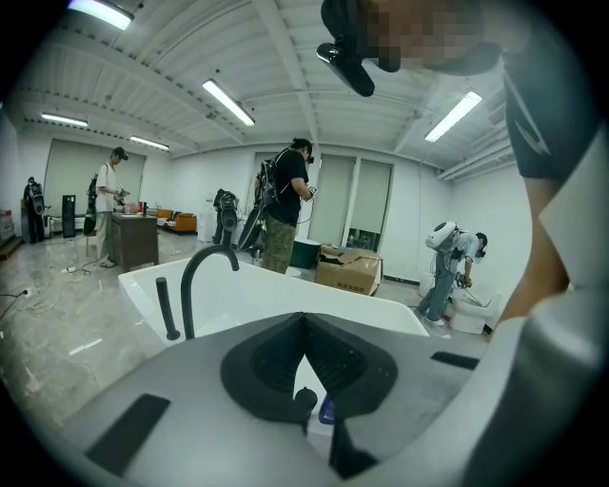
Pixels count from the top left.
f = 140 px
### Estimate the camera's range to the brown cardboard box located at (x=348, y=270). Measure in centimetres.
174.0 cm.

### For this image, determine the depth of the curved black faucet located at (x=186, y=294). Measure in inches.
10.1 in.

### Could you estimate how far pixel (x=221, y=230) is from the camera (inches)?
120.8 in.

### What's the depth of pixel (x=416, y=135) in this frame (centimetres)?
193.2 cm.

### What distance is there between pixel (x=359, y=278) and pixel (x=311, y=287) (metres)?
1.063 m.

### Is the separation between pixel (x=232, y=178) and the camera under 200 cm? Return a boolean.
False

